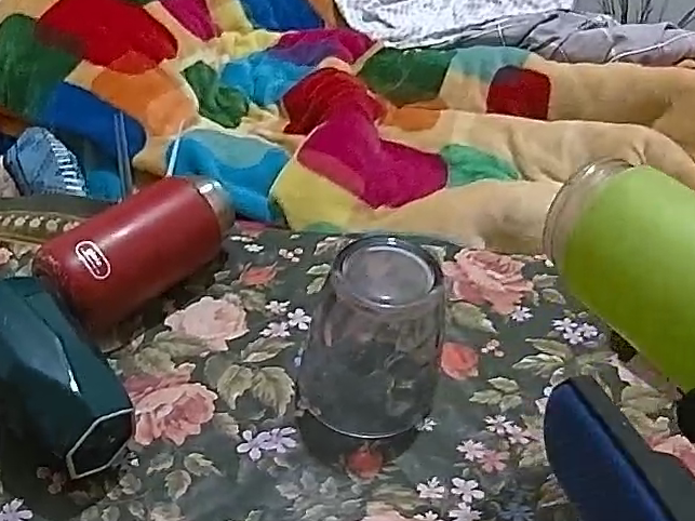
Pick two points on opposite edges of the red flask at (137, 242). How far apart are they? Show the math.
True size ≈ 5.8 cm
Endpoints: (114, 205), (168, 291)
Size in pixels = sqrt((168 - 114)^2 + (291 - 205)^2) = 102 px
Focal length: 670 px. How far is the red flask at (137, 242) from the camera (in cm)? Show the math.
Depth = focal length * true size / size in pixels = 670 * 5.8 / 102 = 38.1 cm
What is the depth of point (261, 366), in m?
0.356
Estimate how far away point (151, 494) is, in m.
0.287
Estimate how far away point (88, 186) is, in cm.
65.3
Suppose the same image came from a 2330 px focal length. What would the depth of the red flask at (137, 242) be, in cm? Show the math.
Depth = focal length * true size / size in pixels = 2330 * 5.8 / 102 = 132.5 cm
